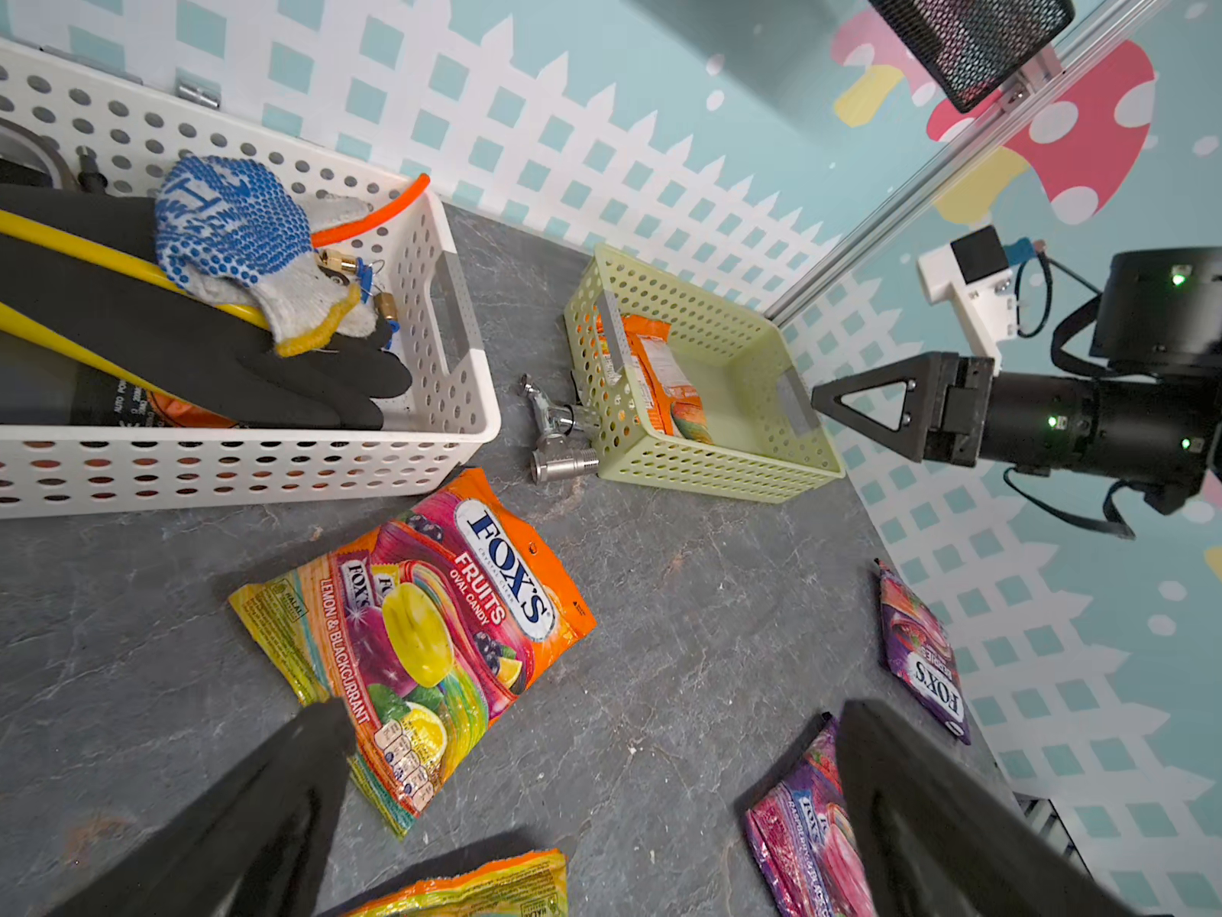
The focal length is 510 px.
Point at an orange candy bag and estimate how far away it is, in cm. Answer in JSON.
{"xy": [422, 622], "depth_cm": 28.3}
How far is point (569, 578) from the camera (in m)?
0.369
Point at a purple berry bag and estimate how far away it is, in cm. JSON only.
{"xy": [916, 644], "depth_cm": 57.9}
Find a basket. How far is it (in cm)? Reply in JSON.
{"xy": [754, 406], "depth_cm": 66.1}
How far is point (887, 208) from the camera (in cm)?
79.7
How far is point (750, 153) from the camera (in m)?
0.647
